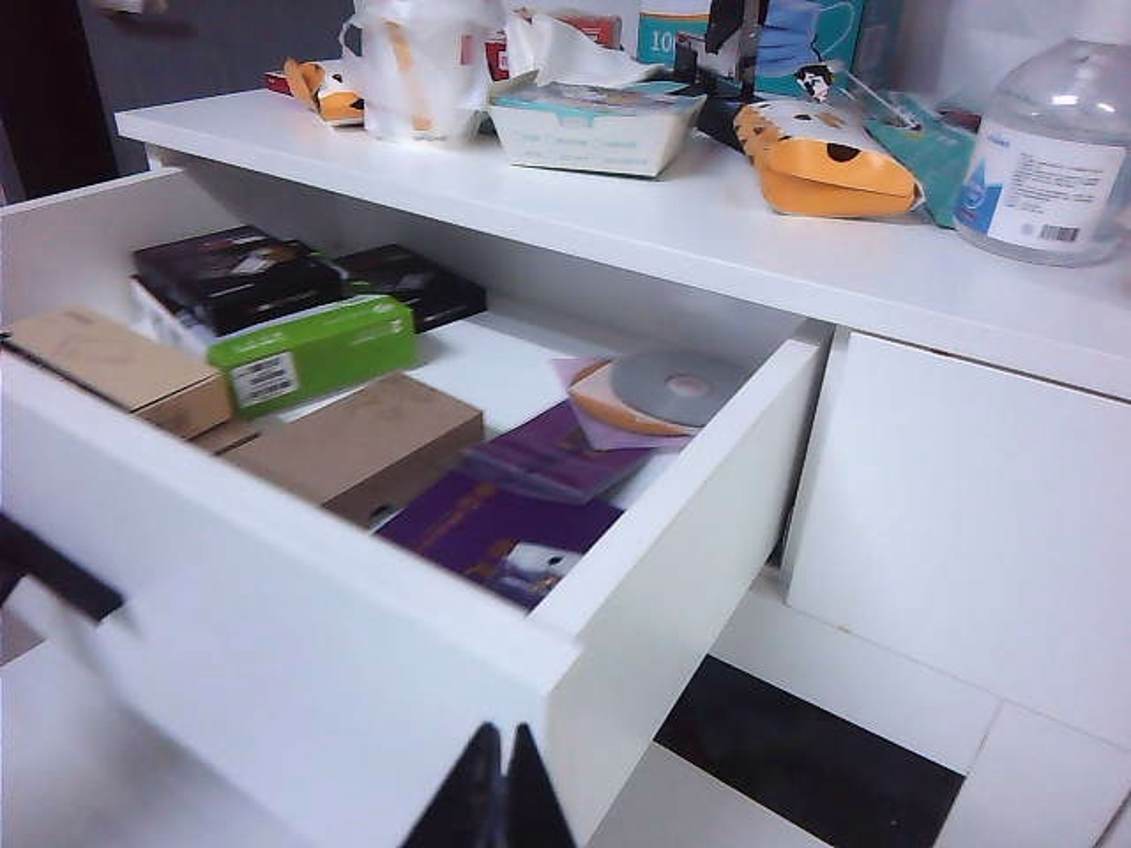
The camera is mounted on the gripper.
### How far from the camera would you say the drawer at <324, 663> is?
11.2 inches.

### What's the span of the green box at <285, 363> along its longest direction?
5.2 inches.

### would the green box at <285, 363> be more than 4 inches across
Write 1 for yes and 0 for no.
0

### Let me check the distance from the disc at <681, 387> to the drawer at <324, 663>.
14.4 inches.

